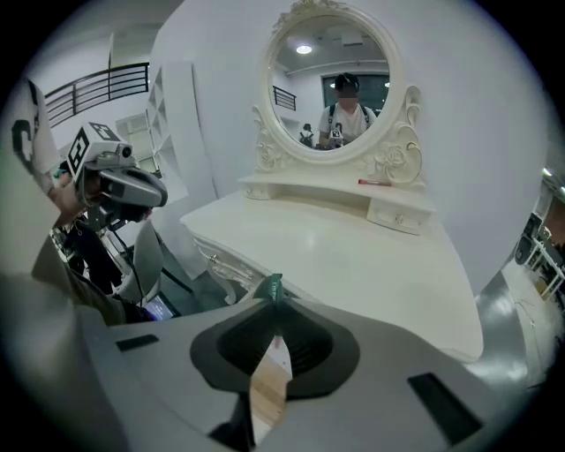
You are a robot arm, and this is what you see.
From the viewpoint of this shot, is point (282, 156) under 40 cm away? No.
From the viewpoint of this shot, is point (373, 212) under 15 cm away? No.
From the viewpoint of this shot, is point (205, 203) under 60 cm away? No.
